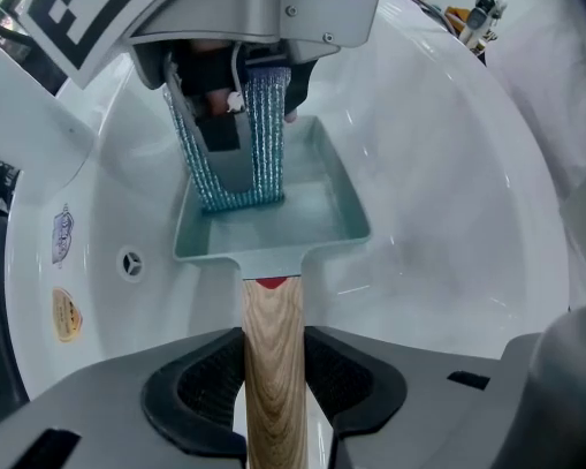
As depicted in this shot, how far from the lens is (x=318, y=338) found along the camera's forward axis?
0.077 m

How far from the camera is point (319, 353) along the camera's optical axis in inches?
2.85

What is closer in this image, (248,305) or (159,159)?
(248,305)

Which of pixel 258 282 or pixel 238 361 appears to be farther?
pixel 258 282

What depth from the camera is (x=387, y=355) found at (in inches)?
2.05

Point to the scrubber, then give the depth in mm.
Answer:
(243, 146), 95 mm

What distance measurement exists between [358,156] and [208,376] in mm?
270

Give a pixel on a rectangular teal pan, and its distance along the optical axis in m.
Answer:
(294, 227), 0.161 m

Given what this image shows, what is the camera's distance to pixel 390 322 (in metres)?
0.168

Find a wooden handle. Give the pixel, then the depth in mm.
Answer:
[275,377], 73 mm

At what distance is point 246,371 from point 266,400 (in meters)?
0.019

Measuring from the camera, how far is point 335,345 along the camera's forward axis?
6.6 cm

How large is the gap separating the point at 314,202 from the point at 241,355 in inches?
5.57

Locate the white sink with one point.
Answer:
(472,216)

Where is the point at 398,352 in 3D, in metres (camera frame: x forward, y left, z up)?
(0.053, -0.041, -0.043)

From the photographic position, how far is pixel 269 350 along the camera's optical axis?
0.081 meters

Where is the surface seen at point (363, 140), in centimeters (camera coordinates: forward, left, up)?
(22.6, -10.0, 13.2)

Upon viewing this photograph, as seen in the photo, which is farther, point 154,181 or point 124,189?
point 154,181

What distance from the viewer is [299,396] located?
6.9 cm

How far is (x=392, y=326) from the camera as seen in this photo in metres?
0.166

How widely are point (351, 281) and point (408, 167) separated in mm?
161
